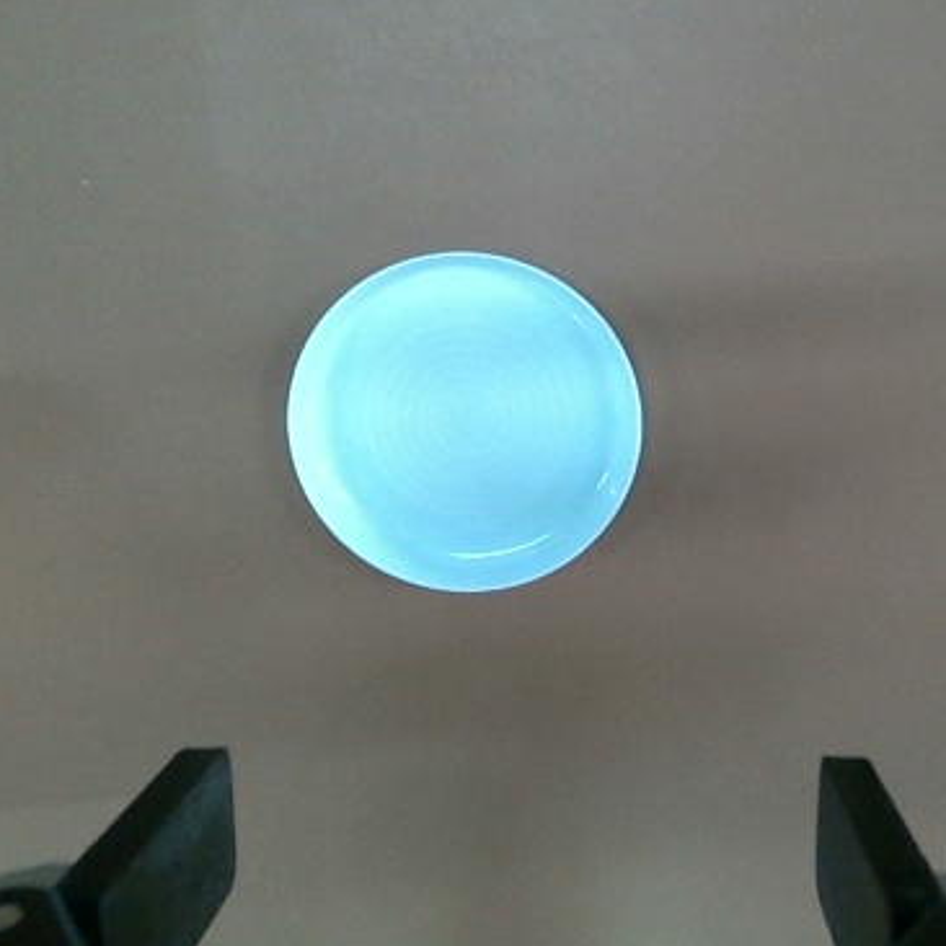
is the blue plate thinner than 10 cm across No.
